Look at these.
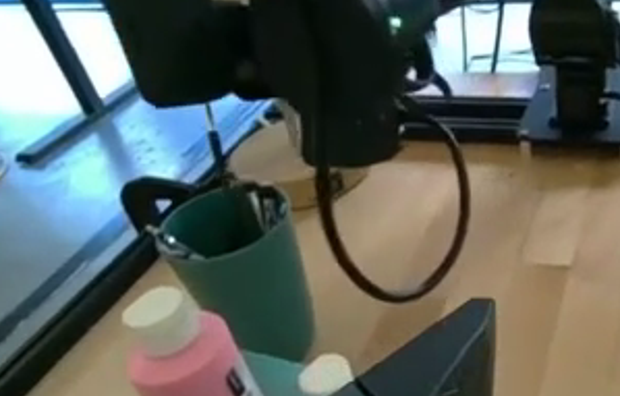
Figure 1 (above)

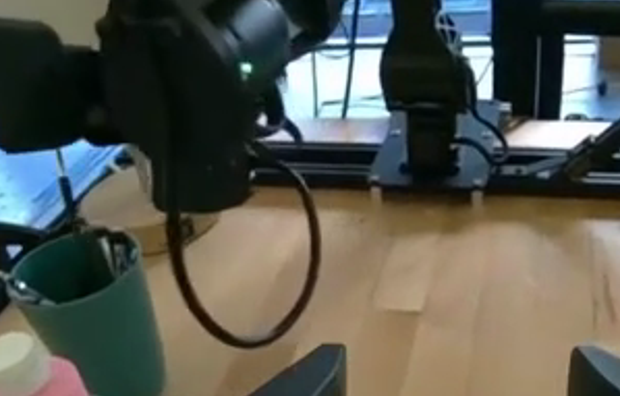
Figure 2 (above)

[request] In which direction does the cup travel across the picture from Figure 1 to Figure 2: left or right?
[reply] Left.
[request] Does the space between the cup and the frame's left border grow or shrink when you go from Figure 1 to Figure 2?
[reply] Shrink.
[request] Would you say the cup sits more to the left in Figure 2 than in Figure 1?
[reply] Yes.
